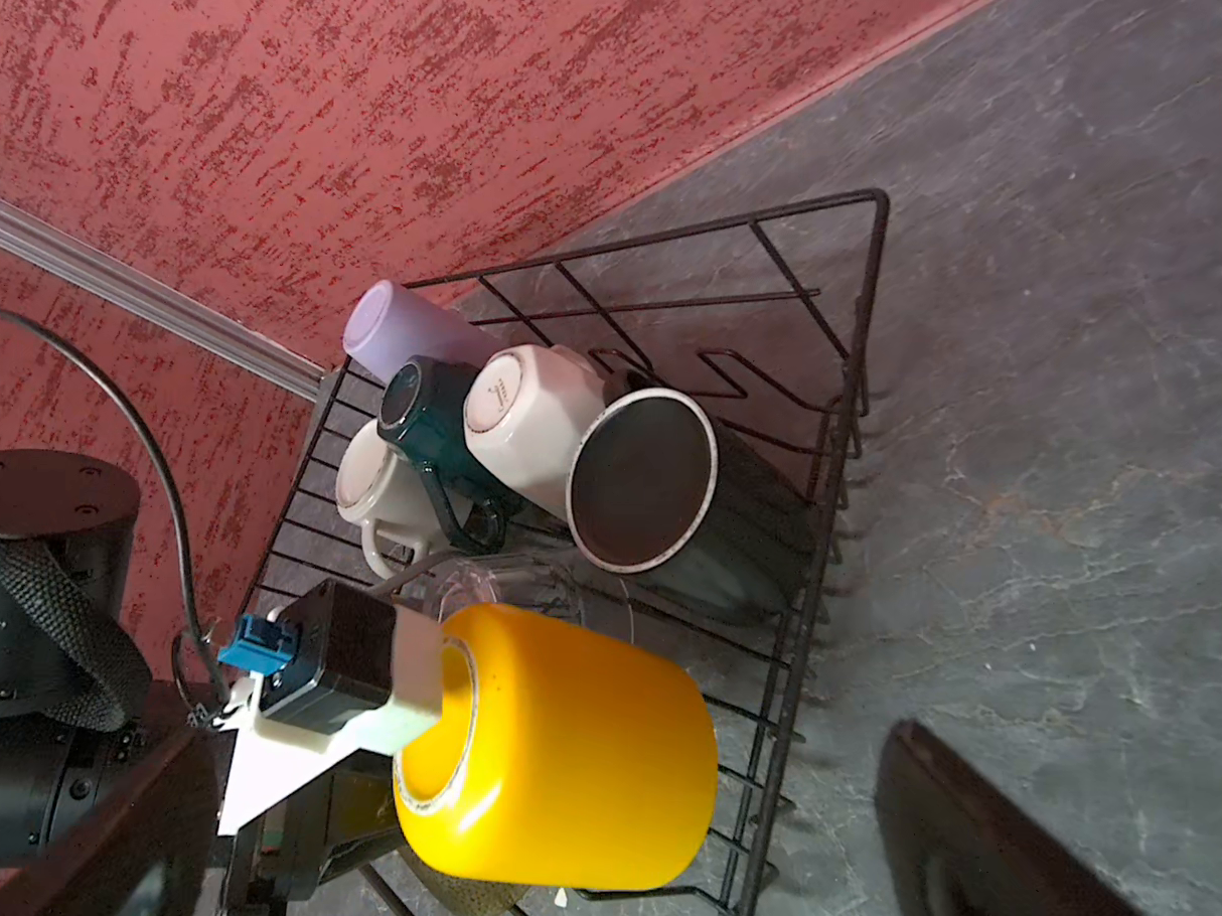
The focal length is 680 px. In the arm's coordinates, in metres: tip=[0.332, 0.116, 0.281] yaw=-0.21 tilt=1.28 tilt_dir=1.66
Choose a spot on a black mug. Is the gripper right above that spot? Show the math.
Black mug: at (685, 515)
Going straight down, the gripper lands at: (1051, 886)
Error right in the image: about -0.051 m
Error up in the image: about 0.112 m
Image right, in the arm's axes = (cos(yaw), sin(yaw)) = (cos(-0.21), sin(-0.21)) = (0.978, -0.208)
Image up, in the arm's axes = (-sin(yaw), cos(yaw)) = (0.208, 0.978)
Move = error right * image right + error up * image up = -0.051 * (0.978, -0.208) + 0.112 * (0.208, 0.978) = (-0.027, 0.120) m
New position = tip + move = (0.332, 0.116) + (-0.027, 0.120) = (0.305, 0.236) m
Length of the move = sqrt((-0.027)^2 + 0.120^2) = 0.123 m
Lined up (within 0.02 m)? 0.123 >= 0.02, so no
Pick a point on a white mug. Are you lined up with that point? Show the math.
White mug: at (531, 407)
Going straight down, the gripper lands at: (1051, 886)
Error right in the image: about -0.120 m
Error up in the image: about 0.191 m
Image right, in the arm's axes = (cos(yaw), sin(yaw)) = (cos(-0.21), sin(-0.21)) = (0.978, -0.208)
Image up, in the arm's axes = (-sin(yaw), cos(yaw)) = (0.208, 0.978)
Move = error right * image right + error up * image up = -0.120 * (0.978, -0.208) + 0.191 * (0.208, 0.978) = (-0.078, 0.212) m
New position = tip + move = (0.332, 0.116) + (-0.078, 0.212) = (0.254, 0.328) m
Length of the move = sqrt((-0.078)^2 + 0.212^2) = 0.226 m
Lined up (within 0.02 m)? 0.226 >= 0.02, so no
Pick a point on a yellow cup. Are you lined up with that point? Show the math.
Yellow cup: at (559, 780)
Going straight down, the gripper lands at: (1051, 886)
Error right in the image: about -0.089 m
Error up in the image: about 0.023 m
Image right, in the arm's axes = (cos(yaw), sin(yaw)) = (cos(-0.21), sin(-0.21)) = (0.978, -0.208)
Image up, in the arm's axes = (-sin(yaw), cos(yaw)) = (0.208, 0.978)
Move = error right * image right + error up * image up = -0.089 * (0.978, -0.208) + 0.023 * (0.208, 0.978) = (-0.082, 0.041) m
New position = tip + move = (0.332, 0.116) + (-0.082, 0.041) = (0.250, 0.157) m
Length of the move = sqrt((-0.082)^2 + 0.041^2) = 0.092 m
Lined up (within 0.02 m)? 0.092 >= 0.02, so no
